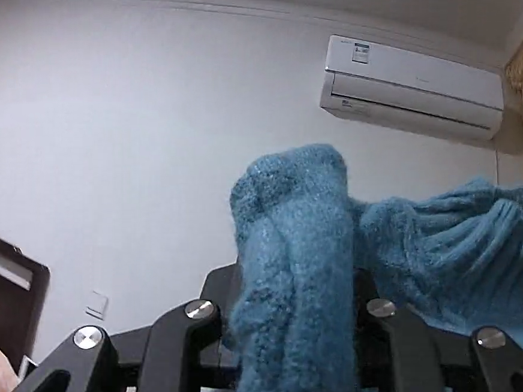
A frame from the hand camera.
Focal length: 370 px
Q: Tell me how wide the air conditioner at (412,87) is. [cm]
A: 32.1 cm
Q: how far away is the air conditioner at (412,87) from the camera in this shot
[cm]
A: 139.9 cm
